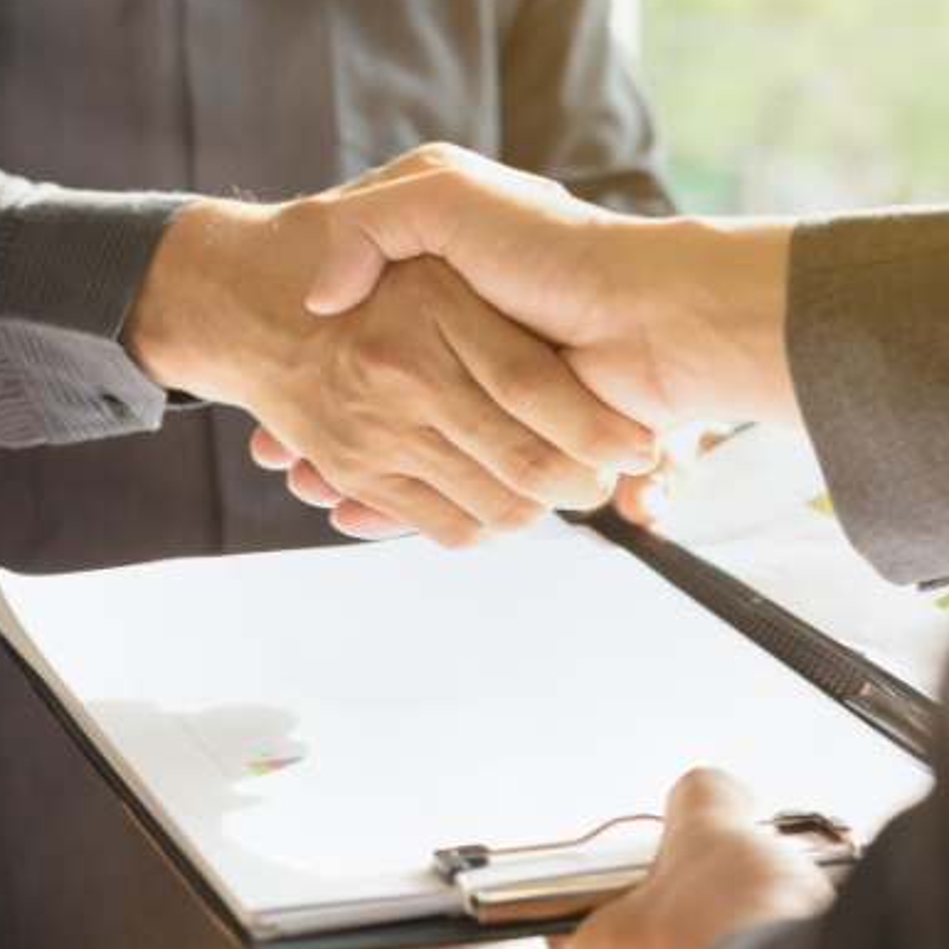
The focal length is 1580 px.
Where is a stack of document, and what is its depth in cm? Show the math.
Pixel: (417, 713)
Endpoints: (48, 698), (928, 772)
Span in the image = sqrt((928 - 48)^2 + (772 - 698)^2) = 883 px
Physical span: about 27.6 cm
Distance = focal length * physical span / span in the image = 1580 * 27.6 / 883 = 49.4 cm
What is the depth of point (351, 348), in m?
0.629
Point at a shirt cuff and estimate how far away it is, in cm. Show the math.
Pixel: (80, 309)
Endpoints: (77, 439), (82, 193)
Span in the image = sqrt((82 - 77)^2 + (439 - 193)^2) = 246 px
Physical span: about 9.8 cm
Distance = focal length * physical span / span in the image = 1580 * 9.8 / 246 = 62.9 cm
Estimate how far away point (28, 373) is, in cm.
65.2
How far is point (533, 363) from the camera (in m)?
0.615
